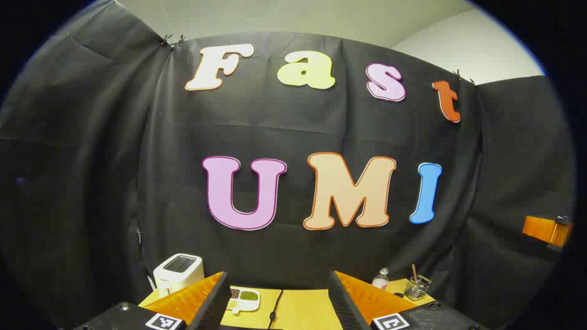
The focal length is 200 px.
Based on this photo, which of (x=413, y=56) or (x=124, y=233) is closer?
(x=124, y=233)

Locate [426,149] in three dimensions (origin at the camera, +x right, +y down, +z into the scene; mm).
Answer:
(662, -109, 833)

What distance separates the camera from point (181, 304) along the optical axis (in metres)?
0.074

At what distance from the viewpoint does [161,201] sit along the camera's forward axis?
70.4 centimetres

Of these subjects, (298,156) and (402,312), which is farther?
(298,156)

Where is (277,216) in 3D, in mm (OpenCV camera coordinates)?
(-60, 222, 734)

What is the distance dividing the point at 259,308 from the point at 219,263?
27.7cm

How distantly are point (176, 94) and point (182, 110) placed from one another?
0.120 m

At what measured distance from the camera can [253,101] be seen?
2.607 feet

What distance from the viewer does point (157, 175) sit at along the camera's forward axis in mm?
718

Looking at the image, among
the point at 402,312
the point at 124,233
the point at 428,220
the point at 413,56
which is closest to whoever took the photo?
the point at 402,312

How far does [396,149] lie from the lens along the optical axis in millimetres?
814

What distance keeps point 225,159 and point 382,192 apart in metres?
0.662

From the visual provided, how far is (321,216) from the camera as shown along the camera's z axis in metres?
0.743

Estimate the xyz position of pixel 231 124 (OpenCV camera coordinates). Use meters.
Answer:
(-0.249, -0.194, 0.773)

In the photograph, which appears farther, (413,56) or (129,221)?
(413,56)

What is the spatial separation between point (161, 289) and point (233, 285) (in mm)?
346

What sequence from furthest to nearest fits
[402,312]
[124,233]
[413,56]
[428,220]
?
[413,56]
[428,220]
[124,233]
[402,312]

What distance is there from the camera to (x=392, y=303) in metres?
0.078

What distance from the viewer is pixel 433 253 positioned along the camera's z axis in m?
0.763

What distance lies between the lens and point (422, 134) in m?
0.841

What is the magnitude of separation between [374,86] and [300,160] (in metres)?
0.568

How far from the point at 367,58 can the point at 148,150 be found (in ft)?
3.984
